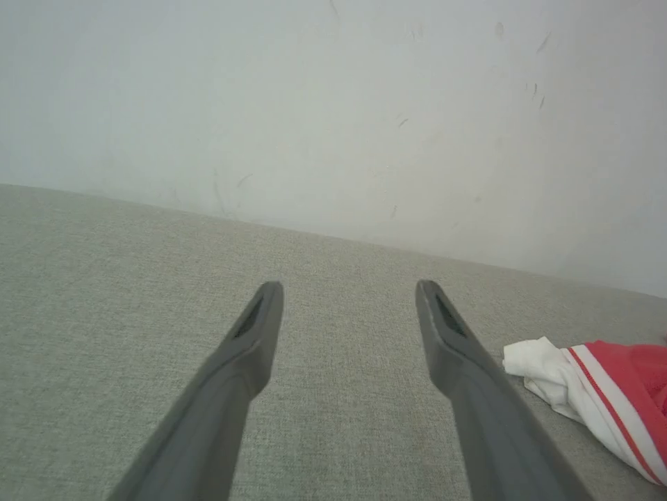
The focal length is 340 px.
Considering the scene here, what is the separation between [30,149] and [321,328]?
49.5 centimetres

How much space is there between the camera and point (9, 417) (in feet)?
0.534

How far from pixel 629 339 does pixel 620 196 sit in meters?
0.323

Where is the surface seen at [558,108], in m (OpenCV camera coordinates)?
(0.313, -0.198, 0.443)

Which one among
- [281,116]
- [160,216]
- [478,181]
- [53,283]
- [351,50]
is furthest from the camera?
[478,181]

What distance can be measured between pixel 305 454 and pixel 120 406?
0.094m

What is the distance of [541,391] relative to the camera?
22.6 cm

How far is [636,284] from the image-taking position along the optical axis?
2.037 feet

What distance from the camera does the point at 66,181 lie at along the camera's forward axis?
0.499 meters

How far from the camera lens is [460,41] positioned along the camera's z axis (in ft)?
1.318

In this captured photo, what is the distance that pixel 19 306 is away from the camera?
0.718ft

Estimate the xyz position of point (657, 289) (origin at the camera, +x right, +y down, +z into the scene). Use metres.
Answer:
(0.653, 0.079, 0.627)

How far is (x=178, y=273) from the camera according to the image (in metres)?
0.275

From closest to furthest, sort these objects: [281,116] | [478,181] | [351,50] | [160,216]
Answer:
[160,216] → [351,50] → [281,116] → [478,181]

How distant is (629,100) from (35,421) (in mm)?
682

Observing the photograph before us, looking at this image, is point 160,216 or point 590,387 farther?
point 160,216

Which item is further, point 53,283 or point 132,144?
point 132,144

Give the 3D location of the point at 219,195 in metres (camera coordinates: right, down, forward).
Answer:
(-0.165, -0.080, 0.513)

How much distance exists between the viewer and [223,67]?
422 mm

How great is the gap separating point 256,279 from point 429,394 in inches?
6.16

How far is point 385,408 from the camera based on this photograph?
0.655 feet

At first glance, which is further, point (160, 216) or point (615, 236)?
point (615, 236)
